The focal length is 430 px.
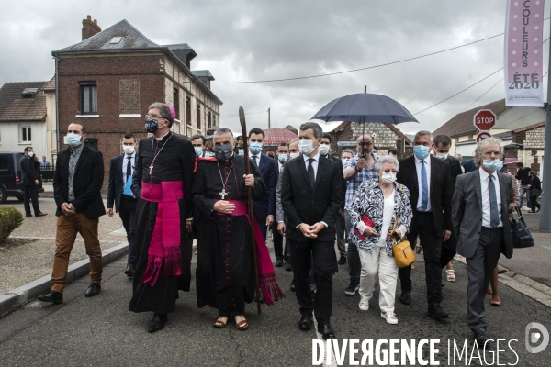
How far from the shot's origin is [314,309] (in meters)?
4.23

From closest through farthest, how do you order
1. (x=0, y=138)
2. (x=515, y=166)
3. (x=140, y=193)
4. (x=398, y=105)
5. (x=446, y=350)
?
(x=446, y=350)
(x=140, y=193)
(x=398, y=105)
(x=515, y=166)
(x=0, y=138)

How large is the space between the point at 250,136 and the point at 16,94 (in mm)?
37953

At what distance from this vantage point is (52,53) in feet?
79.3

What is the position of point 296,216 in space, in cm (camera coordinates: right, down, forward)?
(21, 33, 430)

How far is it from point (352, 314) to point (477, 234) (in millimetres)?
1608

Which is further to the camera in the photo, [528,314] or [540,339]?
[528,314]

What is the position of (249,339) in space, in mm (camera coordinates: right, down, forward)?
(-244, 1462, 4008)

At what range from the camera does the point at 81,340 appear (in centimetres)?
396

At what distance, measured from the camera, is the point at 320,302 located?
13.8ft

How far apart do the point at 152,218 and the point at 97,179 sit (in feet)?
4.82

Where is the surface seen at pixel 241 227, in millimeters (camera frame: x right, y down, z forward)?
(-356, 460, 4434)

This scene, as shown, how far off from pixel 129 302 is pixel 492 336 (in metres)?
3.98

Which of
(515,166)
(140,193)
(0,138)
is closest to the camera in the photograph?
(140,193)

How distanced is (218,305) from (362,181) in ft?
8.64

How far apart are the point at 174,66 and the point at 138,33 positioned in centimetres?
282

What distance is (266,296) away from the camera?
4539 mm

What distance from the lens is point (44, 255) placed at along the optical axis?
7152mm

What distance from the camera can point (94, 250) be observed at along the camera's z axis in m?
5.38

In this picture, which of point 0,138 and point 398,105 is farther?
point 0,138

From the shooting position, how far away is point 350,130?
107ft

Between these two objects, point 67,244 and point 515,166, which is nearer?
point 67,244

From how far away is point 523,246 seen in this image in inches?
182
